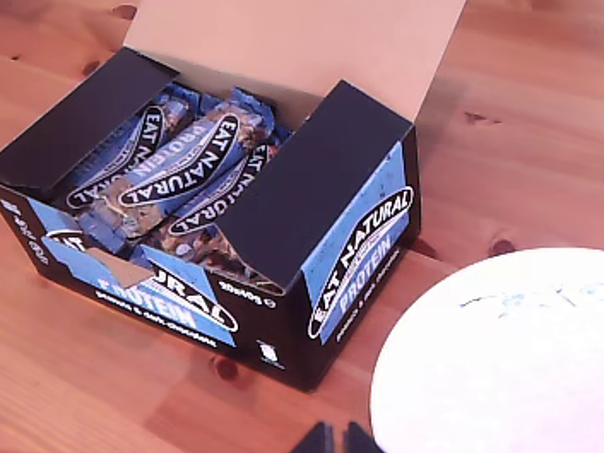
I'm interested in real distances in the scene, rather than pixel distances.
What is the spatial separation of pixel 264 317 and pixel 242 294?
0.65 inches

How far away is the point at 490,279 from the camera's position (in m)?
0.428

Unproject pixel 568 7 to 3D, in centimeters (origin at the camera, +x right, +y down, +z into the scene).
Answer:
(22.0, -17.9, 64.9)

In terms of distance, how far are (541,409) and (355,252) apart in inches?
5.03

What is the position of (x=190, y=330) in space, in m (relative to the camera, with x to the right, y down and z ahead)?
(-0.066, 0.062, 0.457)

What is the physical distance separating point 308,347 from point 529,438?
12.1cm

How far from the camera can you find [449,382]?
408 mm

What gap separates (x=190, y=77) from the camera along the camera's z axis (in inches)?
21.22

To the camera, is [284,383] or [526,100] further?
[526,100]

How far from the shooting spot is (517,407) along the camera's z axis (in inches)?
15.52

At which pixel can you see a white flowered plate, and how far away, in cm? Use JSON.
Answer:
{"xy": [589, 419], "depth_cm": 38.2}

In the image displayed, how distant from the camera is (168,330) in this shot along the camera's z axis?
47.7 centimetres

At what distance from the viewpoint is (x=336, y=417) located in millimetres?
417

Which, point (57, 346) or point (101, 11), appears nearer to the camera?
point (57, 346)

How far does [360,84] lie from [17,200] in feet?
0.702

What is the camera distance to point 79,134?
50.4cm

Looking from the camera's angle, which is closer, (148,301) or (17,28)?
(148,301)

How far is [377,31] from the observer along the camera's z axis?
47.1 cm
